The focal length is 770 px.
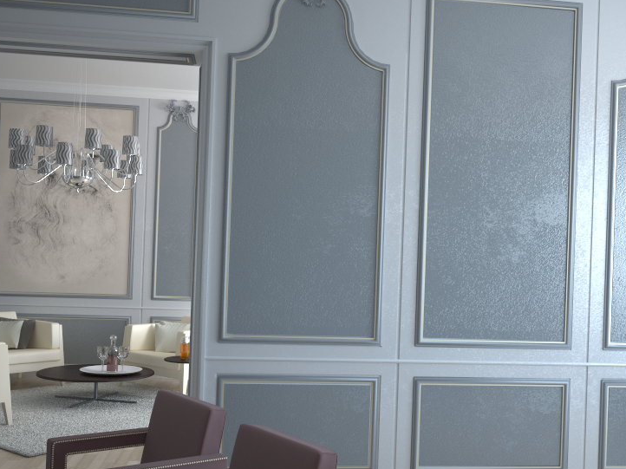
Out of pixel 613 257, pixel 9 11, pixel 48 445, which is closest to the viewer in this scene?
pixel 48 445

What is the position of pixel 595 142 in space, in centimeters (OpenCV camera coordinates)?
(151, -49, 406)

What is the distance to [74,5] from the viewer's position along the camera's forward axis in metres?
3.81

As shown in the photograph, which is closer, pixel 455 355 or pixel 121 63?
pixel 455 355

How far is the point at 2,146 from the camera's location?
731 centimetres

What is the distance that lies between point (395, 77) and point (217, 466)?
221 cm

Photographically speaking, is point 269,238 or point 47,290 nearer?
point 269,238

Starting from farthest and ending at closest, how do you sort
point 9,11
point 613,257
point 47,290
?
1. point 47,290
2. point 613,257
3. point 9,11

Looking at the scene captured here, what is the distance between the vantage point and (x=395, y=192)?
3.95 m

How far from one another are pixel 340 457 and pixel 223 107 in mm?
1859

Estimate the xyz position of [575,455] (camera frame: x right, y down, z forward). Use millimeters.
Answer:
(1394, 1175, 3995)

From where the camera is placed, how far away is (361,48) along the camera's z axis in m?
3.95

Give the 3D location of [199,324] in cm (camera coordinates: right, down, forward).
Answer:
(-56, 45, 385)

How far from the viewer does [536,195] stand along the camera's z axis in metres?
4.02

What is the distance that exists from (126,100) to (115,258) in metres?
1.51

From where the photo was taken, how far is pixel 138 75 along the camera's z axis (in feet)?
22.7

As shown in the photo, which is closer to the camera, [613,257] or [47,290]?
[613,257]

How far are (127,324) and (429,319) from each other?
416 cm

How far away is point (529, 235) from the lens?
4.01 m

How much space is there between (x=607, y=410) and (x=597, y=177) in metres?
1.25

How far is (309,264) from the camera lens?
3895 mm

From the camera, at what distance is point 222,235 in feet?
12.6

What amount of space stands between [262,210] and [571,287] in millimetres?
1681
